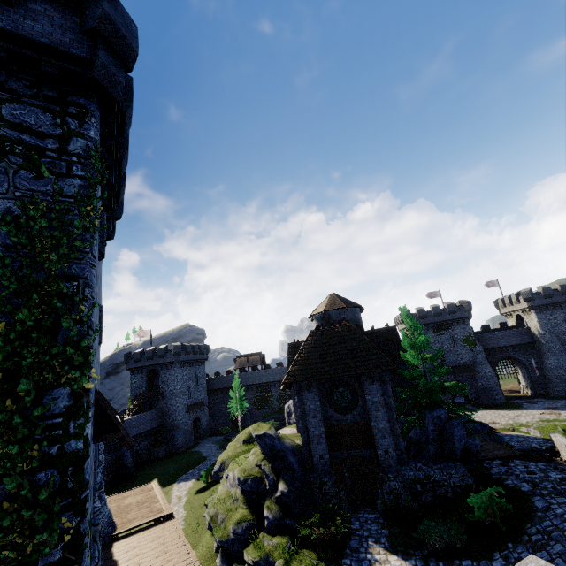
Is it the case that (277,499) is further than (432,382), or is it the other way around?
(432,382)

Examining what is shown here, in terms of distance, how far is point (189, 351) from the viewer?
5269cm

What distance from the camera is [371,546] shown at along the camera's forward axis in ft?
44.0

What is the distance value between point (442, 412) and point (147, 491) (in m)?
17.2

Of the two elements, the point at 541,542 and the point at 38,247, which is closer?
the point at 38,247

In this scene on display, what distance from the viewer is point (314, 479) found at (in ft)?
54.9

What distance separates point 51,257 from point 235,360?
195 feet

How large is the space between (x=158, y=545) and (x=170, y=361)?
42.3 metres

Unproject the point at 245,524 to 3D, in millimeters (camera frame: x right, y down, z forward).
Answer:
(-2067, 13301, 15562)

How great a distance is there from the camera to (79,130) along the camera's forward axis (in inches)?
295

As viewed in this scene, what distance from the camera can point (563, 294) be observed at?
46.8 meters

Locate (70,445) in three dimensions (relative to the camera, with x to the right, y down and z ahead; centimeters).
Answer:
(-422, 322, 561)

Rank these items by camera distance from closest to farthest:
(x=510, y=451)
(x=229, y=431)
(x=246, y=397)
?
1. (x=510, y=451)
2. (x=229, y=431)
3. (x=246, y=397)

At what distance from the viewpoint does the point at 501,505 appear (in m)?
12.8

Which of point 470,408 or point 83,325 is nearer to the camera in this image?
point 83,325

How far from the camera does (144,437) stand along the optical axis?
44.0m

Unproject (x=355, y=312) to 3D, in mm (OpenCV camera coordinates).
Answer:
(8113, 3294, 31469)

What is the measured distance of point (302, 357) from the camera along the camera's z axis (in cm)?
1923

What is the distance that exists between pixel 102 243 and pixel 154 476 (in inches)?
1508

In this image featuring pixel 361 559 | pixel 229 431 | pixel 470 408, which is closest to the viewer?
pixel 361 559

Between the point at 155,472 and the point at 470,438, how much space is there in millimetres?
37916

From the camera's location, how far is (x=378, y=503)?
51.8 feet

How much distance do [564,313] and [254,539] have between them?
58342 mm
